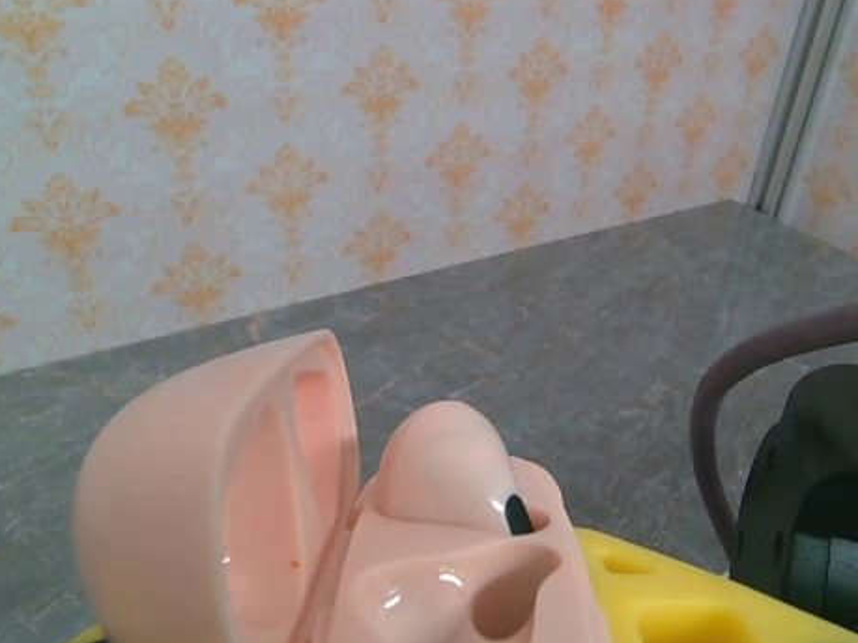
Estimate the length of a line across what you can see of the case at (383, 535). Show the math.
Physical span ≈ 4.6 cm
Edge pixels: (75, 535), (574, 535)
Apparent span = 574 - 75 = 499 px
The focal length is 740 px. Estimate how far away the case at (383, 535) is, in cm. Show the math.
Distance from the camera = focal length · physical span / apparent span = 740 · 4.6 / 499 = 6.8 cm
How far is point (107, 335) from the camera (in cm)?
49.3
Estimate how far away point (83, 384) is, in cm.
46.3
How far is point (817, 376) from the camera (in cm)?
15.9
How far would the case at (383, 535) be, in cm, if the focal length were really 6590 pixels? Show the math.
Distance from the camera = focal length · physical span / apparent span = 6590 · 4.6 / 499 = 60.7 cm
